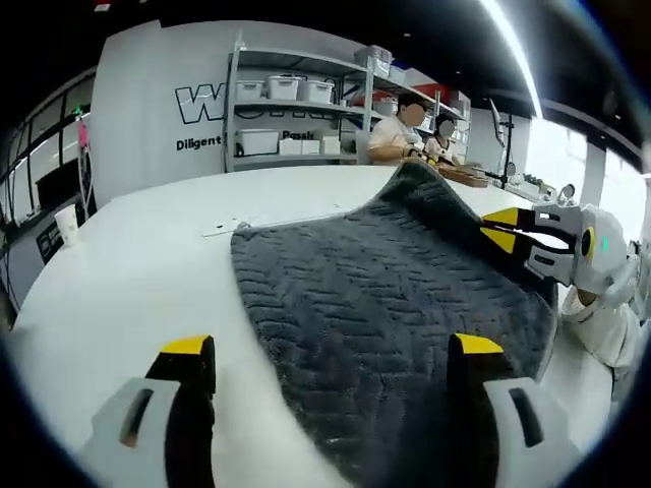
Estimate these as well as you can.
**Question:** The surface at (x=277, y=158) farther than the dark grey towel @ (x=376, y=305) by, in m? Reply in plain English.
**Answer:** It's 1.81 metres farther away.

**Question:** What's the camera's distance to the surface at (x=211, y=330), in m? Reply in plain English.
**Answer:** Depth: 0.15 metres.

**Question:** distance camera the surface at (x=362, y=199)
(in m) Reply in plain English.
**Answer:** Its depth is about 0.50 metres.

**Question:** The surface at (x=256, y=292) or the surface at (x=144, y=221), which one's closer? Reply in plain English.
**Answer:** The surface at (x=256, y=292), it seems.

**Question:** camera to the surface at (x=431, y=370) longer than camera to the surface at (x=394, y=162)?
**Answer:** no

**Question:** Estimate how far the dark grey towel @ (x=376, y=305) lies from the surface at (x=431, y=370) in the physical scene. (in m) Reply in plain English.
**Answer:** About 0.08 metres.

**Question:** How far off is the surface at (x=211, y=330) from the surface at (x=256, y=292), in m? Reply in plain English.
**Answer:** Close to 0.06 metres.

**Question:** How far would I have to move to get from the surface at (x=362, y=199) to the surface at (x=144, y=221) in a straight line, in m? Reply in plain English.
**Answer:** approx 0.50 metres

